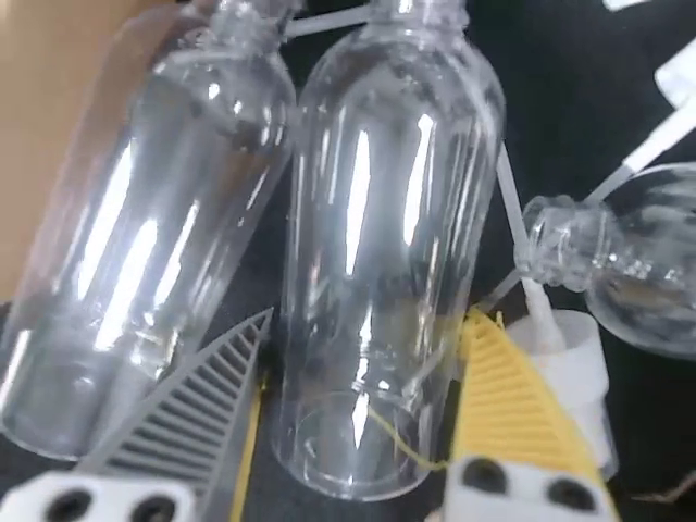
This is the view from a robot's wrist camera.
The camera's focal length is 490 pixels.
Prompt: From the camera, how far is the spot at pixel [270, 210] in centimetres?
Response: About 14.0 cm.

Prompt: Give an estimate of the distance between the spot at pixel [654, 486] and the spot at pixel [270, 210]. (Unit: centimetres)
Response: About 14.0 cm.

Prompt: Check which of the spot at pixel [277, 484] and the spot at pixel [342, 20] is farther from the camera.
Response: The spot at pixel [277, 484].

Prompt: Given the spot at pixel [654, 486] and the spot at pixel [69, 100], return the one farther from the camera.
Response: The spot at pixel [654, 486].

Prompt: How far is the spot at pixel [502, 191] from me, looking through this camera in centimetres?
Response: About 13.1 cm.

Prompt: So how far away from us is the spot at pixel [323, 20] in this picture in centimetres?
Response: About 12.6 cm.

